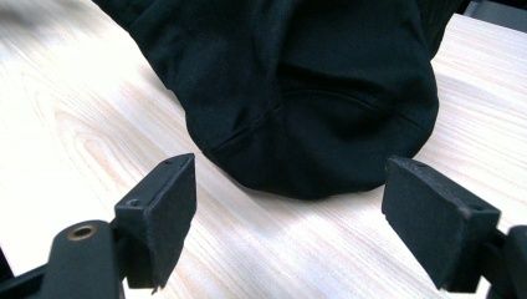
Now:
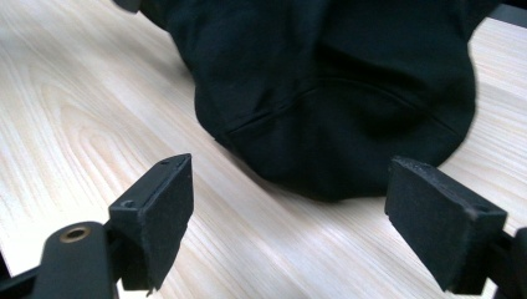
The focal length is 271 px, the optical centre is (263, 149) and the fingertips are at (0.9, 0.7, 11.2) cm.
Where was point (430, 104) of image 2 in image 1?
[393, 104]
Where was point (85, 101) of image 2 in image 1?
[78, 107]
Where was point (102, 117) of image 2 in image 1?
[95, 123]
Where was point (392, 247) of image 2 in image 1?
[373, 237]
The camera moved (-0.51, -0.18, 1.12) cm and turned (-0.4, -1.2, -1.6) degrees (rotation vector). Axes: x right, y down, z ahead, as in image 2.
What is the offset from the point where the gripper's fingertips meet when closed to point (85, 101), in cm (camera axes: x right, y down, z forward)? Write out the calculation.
Match in image 1: (78, 107)
Lens distortion: small
Without the rotation = (78, 107) rotated by (0.4, 1.2, 1.6) degrees = (87, 101)
Shift in x = 87 − 85 = 2 px, too small to triangulate
Depth ≈ 23.2 cm
Right of the camera ≈ -15.4 cm
Down from the camera ≈ -4.1 cm
From the fingertips = (right, down, depth) − fingertips = (-15.4, -4.1, 23.2) − (0.9, 0.7, 11.2) = (-16.3, -4.8, 12.0) cm
Between the fingers? no
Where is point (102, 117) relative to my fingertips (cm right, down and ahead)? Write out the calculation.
Match in image 1: (95, 123)
Lens distortion: small
Without the rotation = (95, 123) rotated by (0.4, 1.2, 1.6) degrees = (103, 117)
Shift in x = 103 − 102 = 1 px, too small to triangulate
Depth ≈ 21.9 cm
Right of the camera = (x − centre x) × depth / focal length = (102 − 263) × 21.9 / 271 = -13.0 cm
Down from the camera = (y − centre y) × depth / focal length = (117 − 149) × 21.9 / 271 = -2.6 cm
From the fingertips = (right, down, depth) − fingertips = (-13.0, -2.6, 21.9) − (0.9, 0.7, 11.2) = (-13.9, -3.3, 10.7) cm
Between the fingers? no
